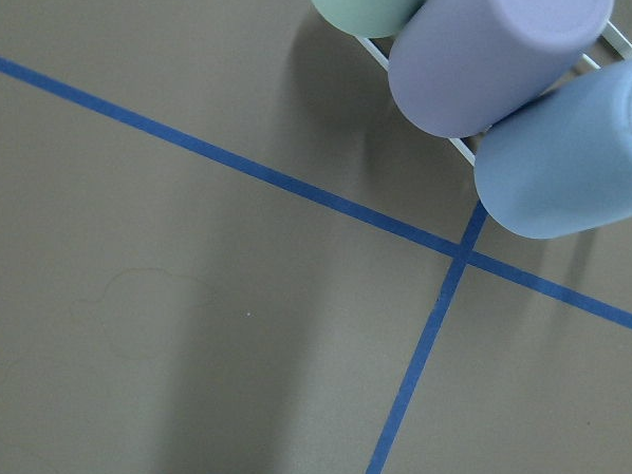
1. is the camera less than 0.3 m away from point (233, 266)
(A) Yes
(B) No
(B) No
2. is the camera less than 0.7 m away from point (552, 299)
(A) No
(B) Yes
(B) Yes
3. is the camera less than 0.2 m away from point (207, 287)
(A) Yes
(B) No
(B) No
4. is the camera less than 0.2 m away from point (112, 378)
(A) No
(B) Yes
(A) No
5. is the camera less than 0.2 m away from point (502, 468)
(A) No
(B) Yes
(A) No
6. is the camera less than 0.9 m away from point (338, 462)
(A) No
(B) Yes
(B) Yes
